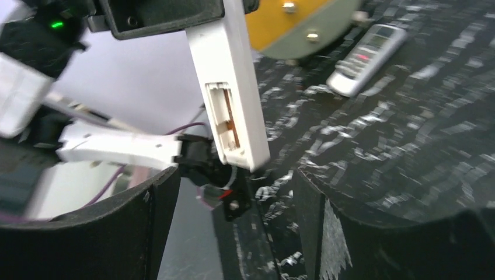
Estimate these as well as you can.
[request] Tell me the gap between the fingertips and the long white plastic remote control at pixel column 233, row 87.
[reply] Around 50 mm.
